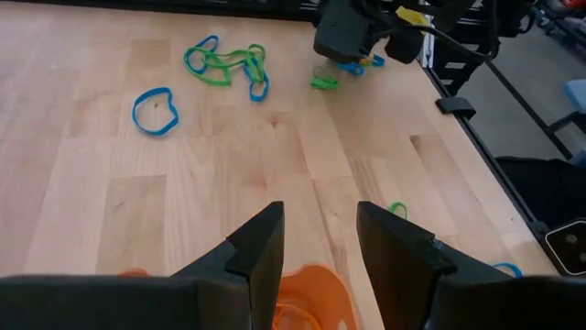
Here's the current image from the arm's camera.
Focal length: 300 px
In this photo, does the orange basket at pixel (307, 298) lie less than 300 mm from the point the shot was taken from?
yep
In this picture, how far from the camera is the surface at (184, 123)? Answer in mm. A rough figure will do.
316
Is the surface at (388, 195) nearer the camera than the surface at (79, 187), or is it the reverse?
surface at (79, 187)
